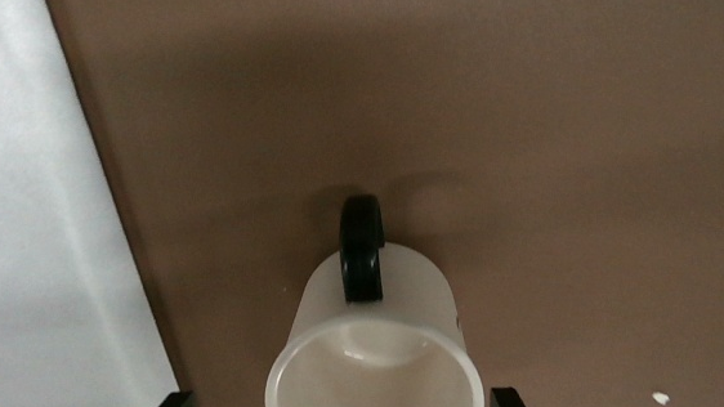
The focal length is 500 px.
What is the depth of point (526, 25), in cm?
23.5
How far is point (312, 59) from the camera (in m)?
0.245
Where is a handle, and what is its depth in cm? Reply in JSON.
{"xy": [362, 226], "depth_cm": 21.0}
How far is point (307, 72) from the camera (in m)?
0.247
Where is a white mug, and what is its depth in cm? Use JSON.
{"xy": [376, 390], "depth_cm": 28.6}
